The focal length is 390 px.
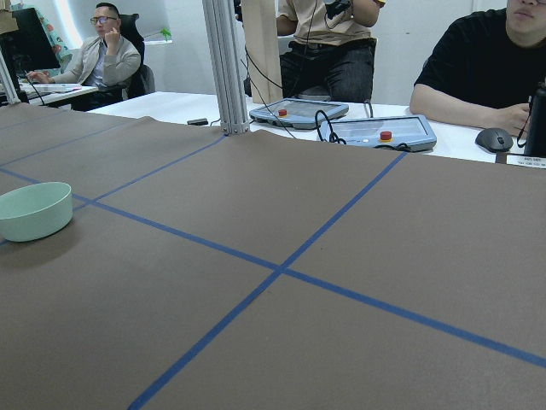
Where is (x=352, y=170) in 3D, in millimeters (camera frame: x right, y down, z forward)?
(137, -57, 676)

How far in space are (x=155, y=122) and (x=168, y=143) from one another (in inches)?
9.01

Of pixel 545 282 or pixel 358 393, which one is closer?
pixel 358 393

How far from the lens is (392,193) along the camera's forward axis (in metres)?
0.59

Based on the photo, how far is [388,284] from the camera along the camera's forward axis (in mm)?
411

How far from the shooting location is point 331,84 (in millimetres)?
1640

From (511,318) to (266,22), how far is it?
1.34 meters

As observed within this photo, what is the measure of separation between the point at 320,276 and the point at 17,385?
0.30m

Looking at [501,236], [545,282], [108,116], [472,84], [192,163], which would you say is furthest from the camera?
[108,116]

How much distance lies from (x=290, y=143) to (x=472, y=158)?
426 millimetres

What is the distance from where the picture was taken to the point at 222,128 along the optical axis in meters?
0.93

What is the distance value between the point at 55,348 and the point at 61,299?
0.259 ft

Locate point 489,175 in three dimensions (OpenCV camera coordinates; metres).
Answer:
(0.332, -0.043, 0.604)

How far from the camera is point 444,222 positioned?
19.79 inches

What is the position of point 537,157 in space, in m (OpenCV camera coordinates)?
(0.494, -0.086, 0.732)

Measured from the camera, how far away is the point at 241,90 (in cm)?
87.8

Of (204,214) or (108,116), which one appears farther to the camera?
(108,116)

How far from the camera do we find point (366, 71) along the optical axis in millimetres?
1595

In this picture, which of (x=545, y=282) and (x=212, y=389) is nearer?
(x=212, y=389)

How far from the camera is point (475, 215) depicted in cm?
50.9

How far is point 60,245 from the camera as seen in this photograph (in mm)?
555

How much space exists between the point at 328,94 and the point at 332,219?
1224mm

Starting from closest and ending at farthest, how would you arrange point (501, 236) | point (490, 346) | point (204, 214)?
point (490, 346) → point (501, 236) → point (204, 214)
